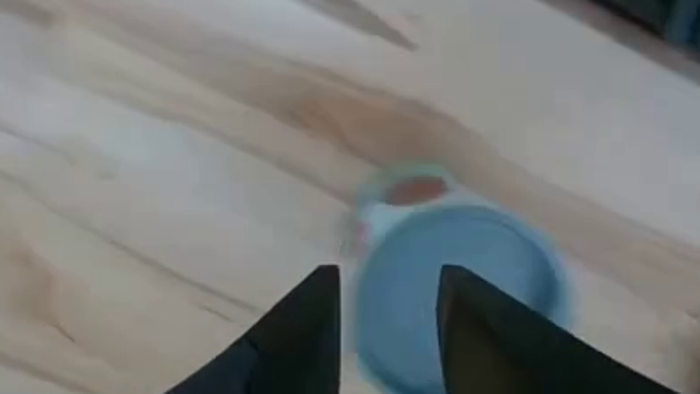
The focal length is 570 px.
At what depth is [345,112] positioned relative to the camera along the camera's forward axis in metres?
0.231

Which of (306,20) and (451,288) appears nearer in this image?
(451,288)

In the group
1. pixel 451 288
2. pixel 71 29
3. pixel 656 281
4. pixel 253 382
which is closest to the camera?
pixel 253 382

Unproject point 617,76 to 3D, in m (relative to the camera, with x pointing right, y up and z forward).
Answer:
(0.108, 0.048, 0.232)

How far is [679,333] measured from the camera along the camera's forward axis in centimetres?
25.5

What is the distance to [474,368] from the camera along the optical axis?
0.278 feet

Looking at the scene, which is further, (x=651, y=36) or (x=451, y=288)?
(x=651, y=36)

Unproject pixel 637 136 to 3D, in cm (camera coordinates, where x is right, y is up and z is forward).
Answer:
(11.8, 2.5, 23.7)

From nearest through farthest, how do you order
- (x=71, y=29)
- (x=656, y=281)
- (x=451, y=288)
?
(x=451, y=288) → (x=71, y=29) → (x=656, y=281)

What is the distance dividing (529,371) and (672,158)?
20.9 centimetres

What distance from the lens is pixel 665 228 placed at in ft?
0.804

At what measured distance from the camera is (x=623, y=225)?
244 millimetres

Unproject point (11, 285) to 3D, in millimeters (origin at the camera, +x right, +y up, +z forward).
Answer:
(-145, -38, 242)

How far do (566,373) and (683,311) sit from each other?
0.741 ft

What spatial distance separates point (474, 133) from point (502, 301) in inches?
6.11

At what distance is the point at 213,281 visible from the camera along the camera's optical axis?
24.4 centimetres

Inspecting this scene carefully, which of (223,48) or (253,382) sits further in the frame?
(223,48)

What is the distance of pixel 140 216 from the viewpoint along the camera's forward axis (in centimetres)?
23.8

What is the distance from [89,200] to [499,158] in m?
0.171

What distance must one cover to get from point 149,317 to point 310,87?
0.121 m

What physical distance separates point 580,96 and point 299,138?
0.115m

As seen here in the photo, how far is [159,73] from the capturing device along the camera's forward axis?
0.742ft

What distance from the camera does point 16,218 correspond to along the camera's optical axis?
236mm
